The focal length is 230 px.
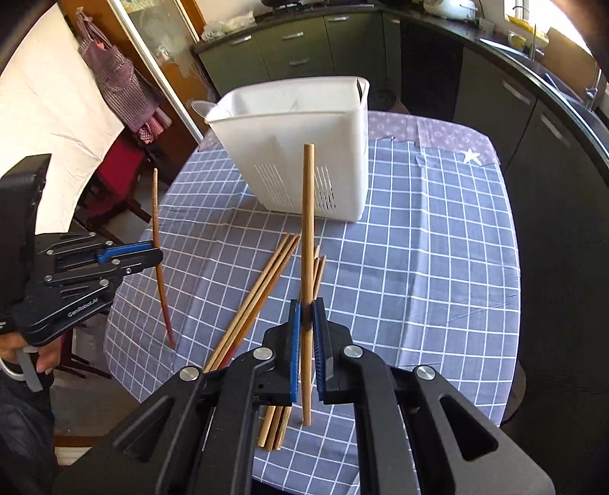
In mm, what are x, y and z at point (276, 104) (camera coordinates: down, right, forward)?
(-151, -27, 206)

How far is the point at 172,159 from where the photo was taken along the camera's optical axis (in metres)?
1.315

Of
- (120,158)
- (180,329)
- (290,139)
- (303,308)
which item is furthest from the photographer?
(120,158)

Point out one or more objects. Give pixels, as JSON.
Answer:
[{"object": "pale wooden chopstick", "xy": [307, 213]}]

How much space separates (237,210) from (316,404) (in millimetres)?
274

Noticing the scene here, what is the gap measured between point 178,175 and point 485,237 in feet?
1.777

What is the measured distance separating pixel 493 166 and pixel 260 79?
1676 millimetres

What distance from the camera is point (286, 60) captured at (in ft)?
4.058

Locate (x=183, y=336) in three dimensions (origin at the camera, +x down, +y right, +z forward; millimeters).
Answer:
(112, -156, 265)

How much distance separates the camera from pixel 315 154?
0.191 meters

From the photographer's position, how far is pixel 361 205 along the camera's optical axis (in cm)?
24.8

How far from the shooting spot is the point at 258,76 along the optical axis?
4.373 feet

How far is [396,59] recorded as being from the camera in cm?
107.9

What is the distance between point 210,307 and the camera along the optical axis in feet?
0.900

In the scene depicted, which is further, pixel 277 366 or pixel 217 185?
pixel 217 185

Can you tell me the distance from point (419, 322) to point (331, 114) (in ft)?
0.687

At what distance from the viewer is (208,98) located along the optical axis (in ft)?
4.200

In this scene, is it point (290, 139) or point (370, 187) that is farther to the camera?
point (370, 187)
